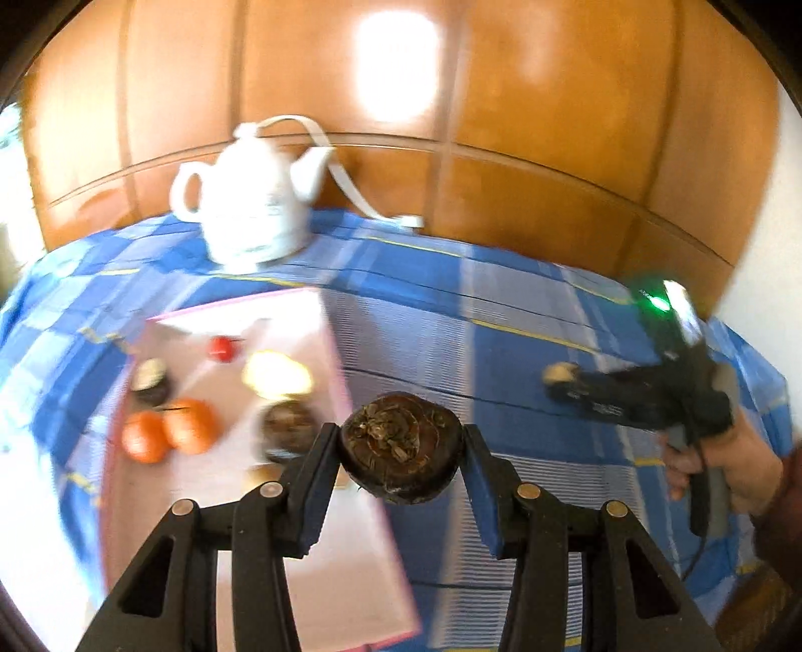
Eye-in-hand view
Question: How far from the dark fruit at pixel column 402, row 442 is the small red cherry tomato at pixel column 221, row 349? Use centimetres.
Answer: About 21.2 centimetres

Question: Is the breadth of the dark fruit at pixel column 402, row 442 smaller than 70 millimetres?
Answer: Yes

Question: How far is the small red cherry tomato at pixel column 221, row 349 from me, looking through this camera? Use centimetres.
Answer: About 24.0 centimetres

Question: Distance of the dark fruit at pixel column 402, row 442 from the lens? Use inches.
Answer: About 4.0 inches

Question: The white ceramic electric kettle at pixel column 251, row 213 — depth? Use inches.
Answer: About 12.7 inches

